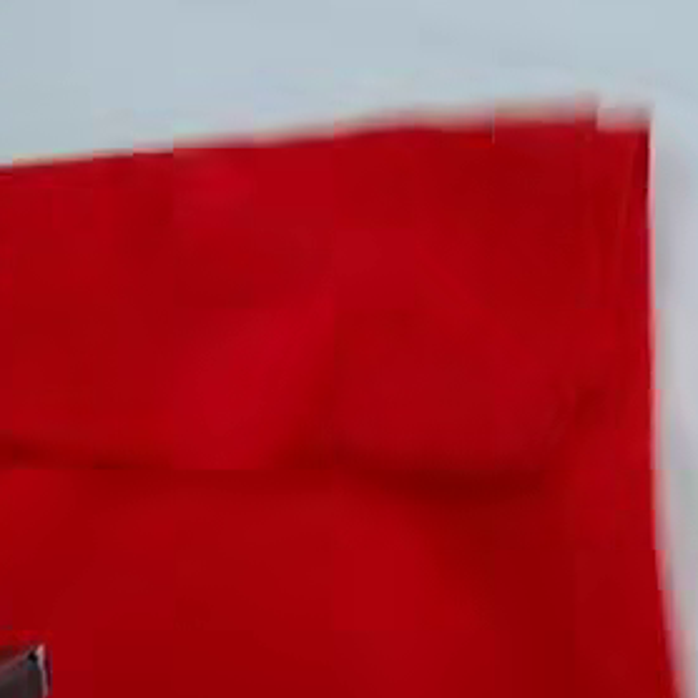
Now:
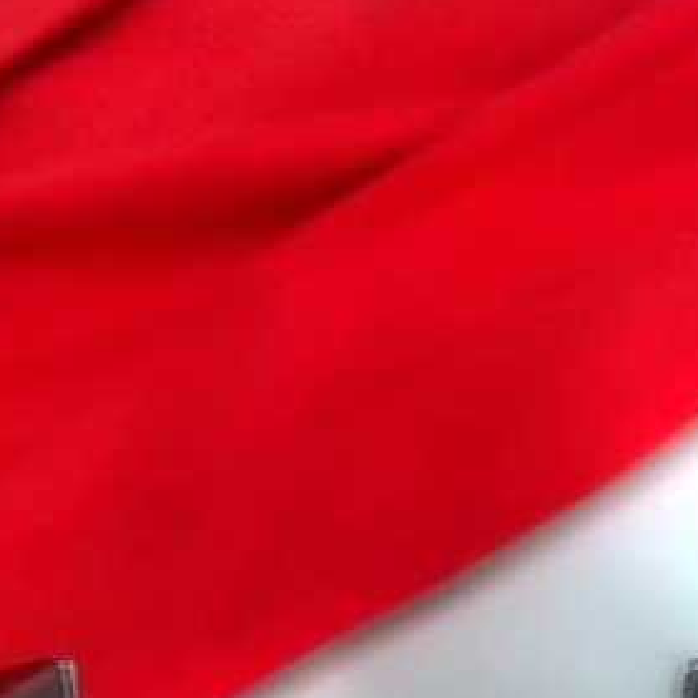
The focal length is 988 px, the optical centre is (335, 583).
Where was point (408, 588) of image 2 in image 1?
out of view
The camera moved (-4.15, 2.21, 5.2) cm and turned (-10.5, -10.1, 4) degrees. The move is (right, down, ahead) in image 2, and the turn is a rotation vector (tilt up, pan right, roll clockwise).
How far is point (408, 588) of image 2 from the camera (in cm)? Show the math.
Same point in image 1: out of view, so can't triangulate
Depth ≈ 12.7 cm
